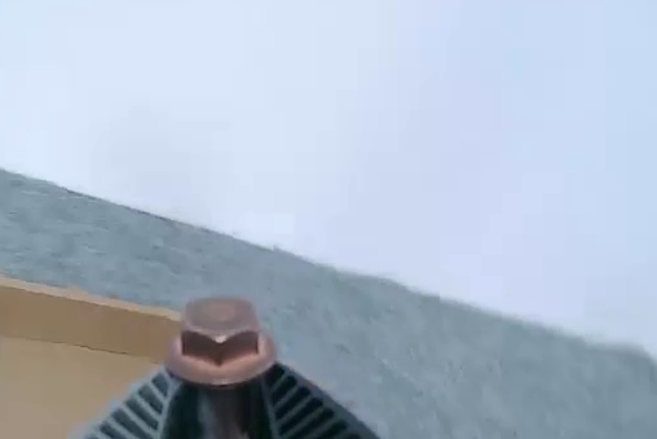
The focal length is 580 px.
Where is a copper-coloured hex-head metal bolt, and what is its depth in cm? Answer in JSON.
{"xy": [220, 348], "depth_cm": 10.8}
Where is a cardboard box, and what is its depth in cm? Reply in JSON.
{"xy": [36, 358], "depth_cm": 31.9}
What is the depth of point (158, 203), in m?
0.442
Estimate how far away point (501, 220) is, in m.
0.498
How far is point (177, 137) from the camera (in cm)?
40.4
